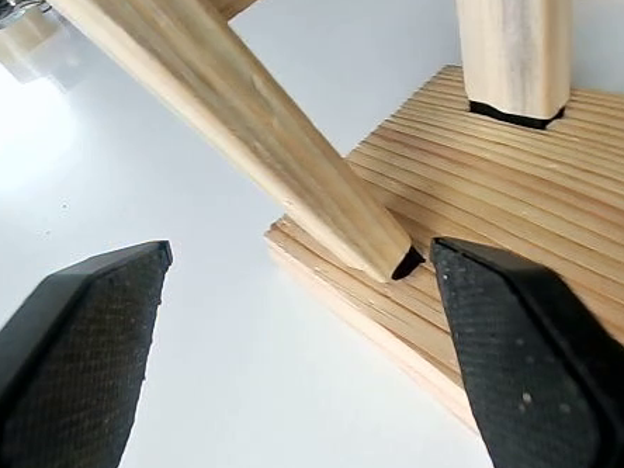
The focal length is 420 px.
<question>Can you tell me whether the spot at pixel <148, 276> or the spot at pixel <24, 54> is closer to the camera?</question>
<answer>The spot at pixel <148, 276>.</answer>
<question>what is distance of the spot at pixel <470, 398> to the camera
Report lengths in millimeters.</question>
<answer>86 millimeters.</answer>
<question>In this picture, how far from the camera is the spot at pixel <197, 68> in millimeters?</question>
<answer>92 millimeters.</answer>
<question>Which is the far one, the spot at pixel <125, 330> or the spot at pixel <277, 447>?</question>
<answer>The spot at pixel <277, 447>.</answer>
<question>Let me check the distance from the spot at pixel <259, 412> to the spot at pixel <197, 68>. Report lengths in millimeters.</question>
<answer>133 millimeters.</answer>
<question>Does the gap between the lens and the spot at pixel <259, 412> exceed 300 millimeters?</question>
<answer>No.</answer>
<question>Estimate the real-world distance between the spot at pixel <24, 54> and the spot at pixel <148, 276>. Report lengths in millimeters.</question>
<answer>853 millimeters.</answer>
